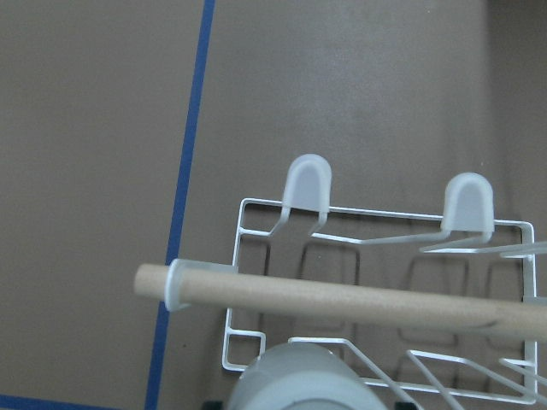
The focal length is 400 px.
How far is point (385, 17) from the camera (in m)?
0.358
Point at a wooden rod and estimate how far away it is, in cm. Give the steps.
Position in the image: (261, 294)
Edge pixels: (362, 322), (366, 287)
Size in pixels = √((366 − 362)² + (322 − 287)²) = 35 px
Real size ≈ 1.3 cm
Depth = focal length × real size / size in pixels = 400 × 1.3 / 35 = 14.9 cm
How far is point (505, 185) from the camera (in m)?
0.323
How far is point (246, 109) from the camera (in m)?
0.348
